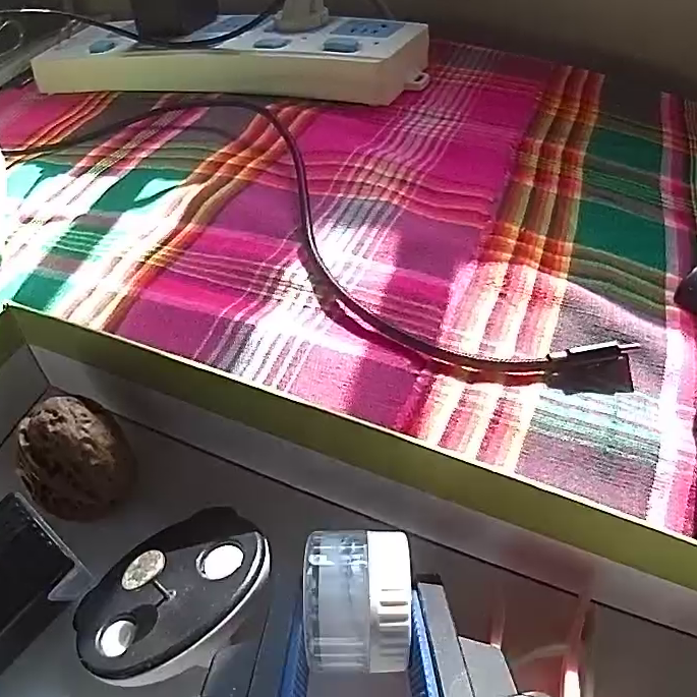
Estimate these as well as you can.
> If a sheet were pulled sideways across the picture so it covered the white cap at (356,599) before the disc, which side would it come from, left or right?
right
> Would nudging the camera rightward bring the disc closer to the middle of the view?
no
